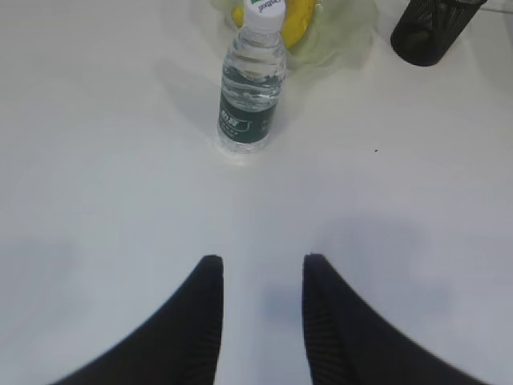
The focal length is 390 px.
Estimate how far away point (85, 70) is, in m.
0.464
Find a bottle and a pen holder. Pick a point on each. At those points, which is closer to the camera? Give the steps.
Bottle: at (252, 88), depth: about 35.1 cm
Pen holder: at (433, 28), depth: about 50.9 cm
Depths: 35.1 < 50.9
Answer: bottle
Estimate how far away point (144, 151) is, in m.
0.427
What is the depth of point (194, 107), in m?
0.464
